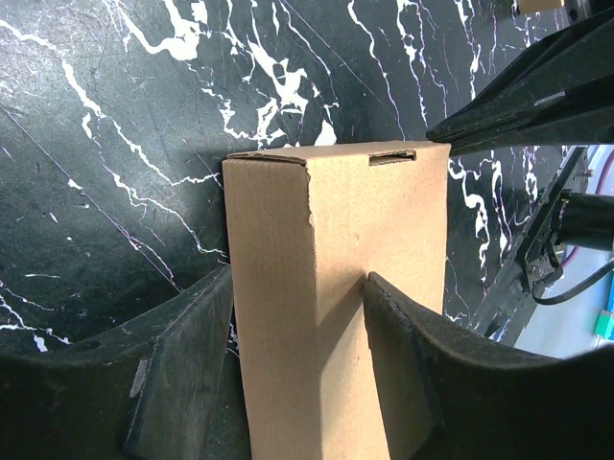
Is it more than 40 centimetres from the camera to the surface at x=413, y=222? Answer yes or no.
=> no
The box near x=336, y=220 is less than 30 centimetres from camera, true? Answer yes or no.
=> yes
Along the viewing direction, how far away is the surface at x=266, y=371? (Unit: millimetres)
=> 161
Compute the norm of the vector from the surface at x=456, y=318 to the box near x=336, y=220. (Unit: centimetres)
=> 24.7
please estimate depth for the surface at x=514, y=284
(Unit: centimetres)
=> 40.5
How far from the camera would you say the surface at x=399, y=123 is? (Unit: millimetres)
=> 230
